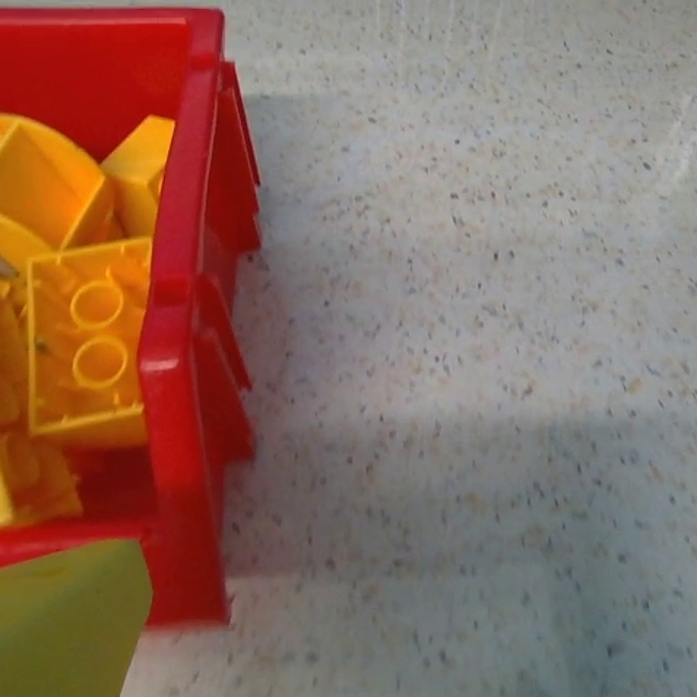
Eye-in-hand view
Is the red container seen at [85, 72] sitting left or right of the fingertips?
left

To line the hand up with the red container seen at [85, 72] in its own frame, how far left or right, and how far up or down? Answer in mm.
left by 112; up by 74

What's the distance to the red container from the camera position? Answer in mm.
186

